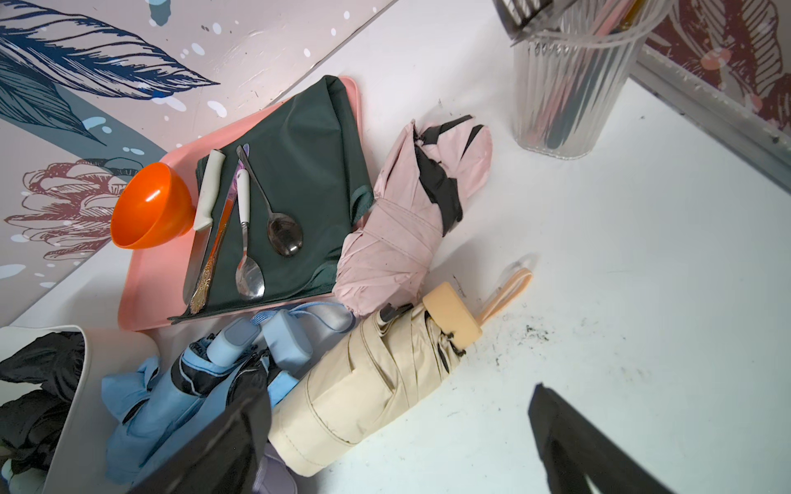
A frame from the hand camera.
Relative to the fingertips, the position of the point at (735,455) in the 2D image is lower.
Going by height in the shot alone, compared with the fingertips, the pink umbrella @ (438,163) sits higher.
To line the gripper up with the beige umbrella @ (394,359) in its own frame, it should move 0.003 m to the left and 0.066 m down.
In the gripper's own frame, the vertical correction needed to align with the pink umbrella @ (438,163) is 0.042 m up.
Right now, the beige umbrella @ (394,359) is 0.102 m from the gripper tips.
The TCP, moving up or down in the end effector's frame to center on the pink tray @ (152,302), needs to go 0.149 m down.
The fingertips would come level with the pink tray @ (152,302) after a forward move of 0.240 m.
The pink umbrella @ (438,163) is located 0.173 m from the end effector's fingertips.
